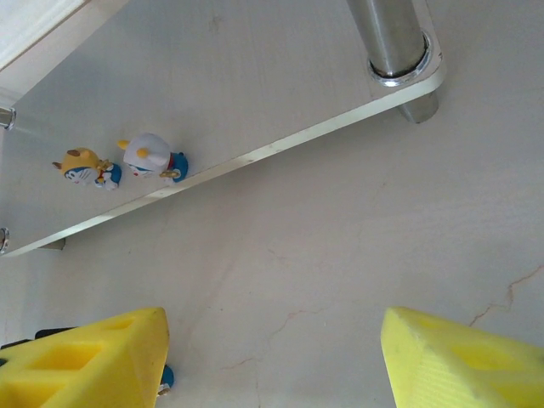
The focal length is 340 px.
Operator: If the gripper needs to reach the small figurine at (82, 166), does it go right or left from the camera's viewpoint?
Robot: Left
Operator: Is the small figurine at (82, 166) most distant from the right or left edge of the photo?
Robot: Right
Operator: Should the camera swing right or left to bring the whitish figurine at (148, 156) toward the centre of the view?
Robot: Left
